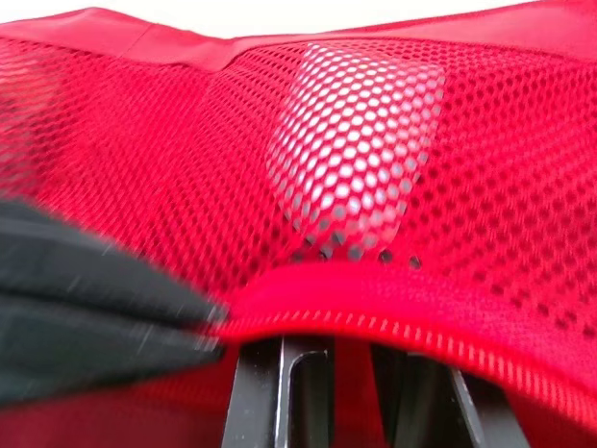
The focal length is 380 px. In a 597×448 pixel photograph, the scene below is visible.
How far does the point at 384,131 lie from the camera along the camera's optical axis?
94 mm

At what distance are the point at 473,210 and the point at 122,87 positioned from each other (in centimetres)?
14.5

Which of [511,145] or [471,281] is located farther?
[511,145]

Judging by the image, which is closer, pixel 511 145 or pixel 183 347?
pixel 183 347

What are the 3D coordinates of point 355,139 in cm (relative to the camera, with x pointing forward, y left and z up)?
(9.2, -1.4, 2.1)

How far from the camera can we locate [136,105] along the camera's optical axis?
0.489ft

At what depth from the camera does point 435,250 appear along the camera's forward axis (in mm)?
78

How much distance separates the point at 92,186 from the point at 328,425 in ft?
0.35

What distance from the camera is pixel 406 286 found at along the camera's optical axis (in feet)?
0.22

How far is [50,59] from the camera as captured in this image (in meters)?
0.16

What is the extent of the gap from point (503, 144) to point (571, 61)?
0.175 feet

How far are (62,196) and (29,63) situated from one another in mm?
72

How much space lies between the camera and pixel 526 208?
92 mm

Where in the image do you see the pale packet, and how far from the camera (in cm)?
[359,158], 9.0 cm

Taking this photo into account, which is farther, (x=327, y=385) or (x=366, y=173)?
(x=366, y=173)

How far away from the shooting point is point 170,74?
158 mm

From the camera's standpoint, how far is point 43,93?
5.78 inches

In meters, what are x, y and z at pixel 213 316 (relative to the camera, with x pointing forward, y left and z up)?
(0.064, 0.015, -0.016)
